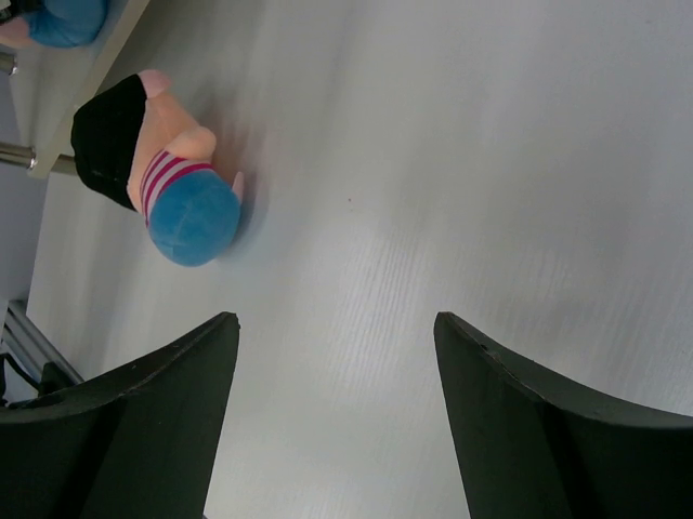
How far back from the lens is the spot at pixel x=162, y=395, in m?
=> 0.086 m
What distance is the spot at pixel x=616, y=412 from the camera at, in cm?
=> 6.7 cm
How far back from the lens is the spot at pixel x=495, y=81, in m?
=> 0.246 m
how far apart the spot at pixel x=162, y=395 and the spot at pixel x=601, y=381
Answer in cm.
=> 20.6 cm
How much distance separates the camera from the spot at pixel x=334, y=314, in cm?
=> 30.7 cm
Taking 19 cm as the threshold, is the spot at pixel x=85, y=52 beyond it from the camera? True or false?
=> True
